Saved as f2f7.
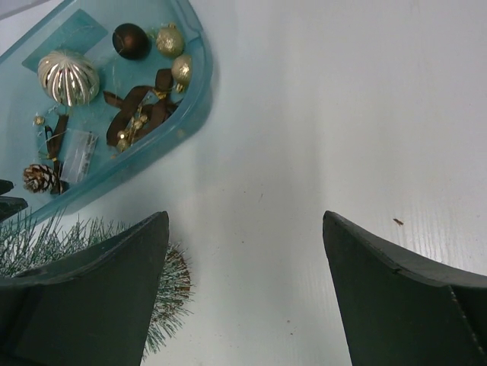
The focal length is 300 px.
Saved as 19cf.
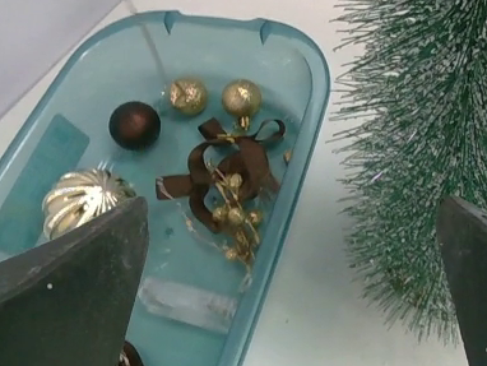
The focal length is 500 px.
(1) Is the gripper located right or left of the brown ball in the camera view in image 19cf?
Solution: right
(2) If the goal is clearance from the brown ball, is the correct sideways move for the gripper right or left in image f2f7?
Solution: right
